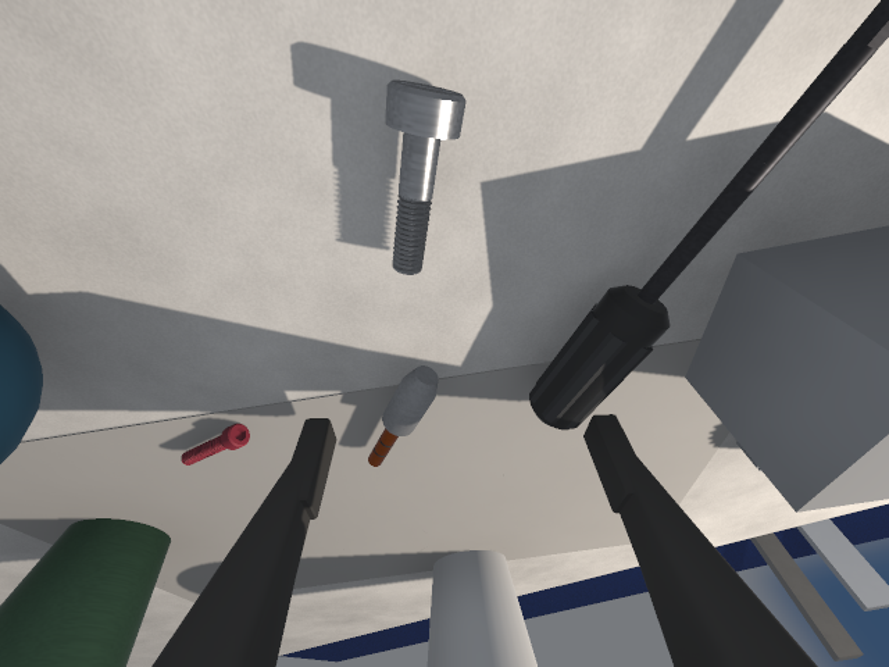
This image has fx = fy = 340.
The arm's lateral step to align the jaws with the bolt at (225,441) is 3.5 inches to the left.
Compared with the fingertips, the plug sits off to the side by 0.8 inches to the left.
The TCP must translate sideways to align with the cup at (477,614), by 0.5 inches to the right.
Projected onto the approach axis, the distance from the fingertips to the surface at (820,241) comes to 0.6 inches.
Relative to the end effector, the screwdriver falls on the right.
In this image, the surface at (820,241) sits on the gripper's right.
